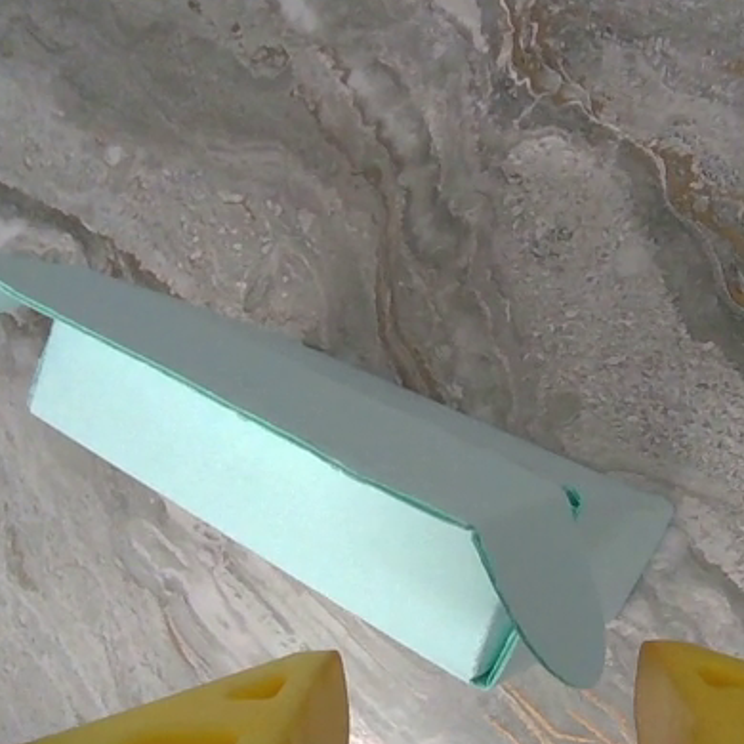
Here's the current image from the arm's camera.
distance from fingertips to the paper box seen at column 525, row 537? Approx. 0.032 meters.
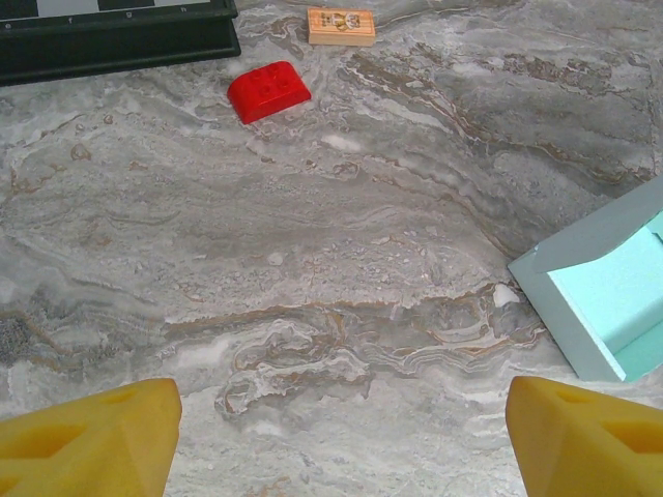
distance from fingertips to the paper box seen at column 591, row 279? Approx. 0.317 meters.
